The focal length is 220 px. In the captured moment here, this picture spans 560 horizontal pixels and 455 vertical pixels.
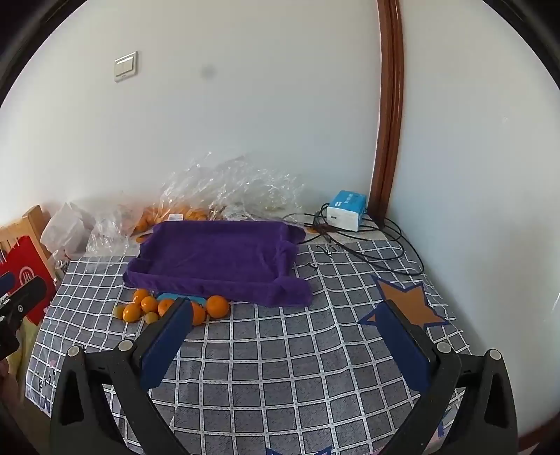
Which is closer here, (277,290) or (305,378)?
(305,378)

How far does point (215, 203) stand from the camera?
1.915 feet

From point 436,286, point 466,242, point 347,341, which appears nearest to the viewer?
point 347,341

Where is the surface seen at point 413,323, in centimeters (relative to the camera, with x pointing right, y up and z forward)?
(22.8, -15.0, 30.9)

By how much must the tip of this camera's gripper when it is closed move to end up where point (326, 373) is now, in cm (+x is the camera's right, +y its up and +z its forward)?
(5.7, -15.1, 12.3)

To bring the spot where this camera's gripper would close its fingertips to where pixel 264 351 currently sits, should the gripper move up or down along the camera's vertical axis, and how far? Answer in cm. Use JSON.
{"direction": "down", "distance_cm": 13.1}

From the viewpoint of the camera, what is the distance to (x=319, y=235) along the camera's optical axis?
530mm

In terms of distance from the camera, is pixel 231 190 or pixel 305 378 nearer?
pixel 305 378

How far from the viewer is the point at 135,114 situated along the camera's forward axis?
45.2 cm

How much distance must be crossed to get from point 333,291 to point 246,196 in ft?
1.143

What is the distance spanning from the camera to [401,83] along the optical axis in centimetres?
43.8

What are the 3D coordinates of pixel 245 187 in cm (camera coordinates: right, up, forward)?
(-10.5, 13.8, 57.1)

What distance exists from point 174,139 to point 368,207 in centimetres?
66.2

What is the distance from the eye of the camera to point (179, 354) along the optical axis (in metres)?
0.268

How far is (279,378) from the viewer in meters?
0.250

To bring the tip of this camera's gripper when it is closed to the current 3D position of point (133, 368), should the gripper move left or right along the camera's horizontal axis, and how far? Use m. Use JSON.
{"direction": "left", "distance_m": 0.054}

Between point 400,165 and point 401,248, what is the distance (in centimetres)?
26.1

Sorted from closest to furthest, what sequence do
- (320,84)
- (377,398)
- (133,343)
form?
(133,343)
(377,398)
(320,84)

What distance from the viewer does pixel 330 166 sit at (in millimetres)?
635

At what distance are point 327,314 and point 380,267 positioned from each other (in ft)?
0.605

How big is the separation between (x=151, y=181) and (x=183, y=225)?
231 mm

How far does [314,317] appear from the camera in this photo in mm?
336

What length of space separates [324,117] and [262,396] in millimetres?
661

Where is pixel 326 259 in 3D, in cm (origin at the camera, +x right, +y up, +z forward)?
(9.0, -4.5, 45.8)

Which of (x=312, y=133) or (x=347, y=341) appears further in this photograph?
(x=312, y=133)

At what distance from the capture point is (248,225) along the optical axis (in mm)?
518

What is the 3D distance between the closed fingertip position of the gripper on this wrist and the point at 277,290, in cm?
23.0
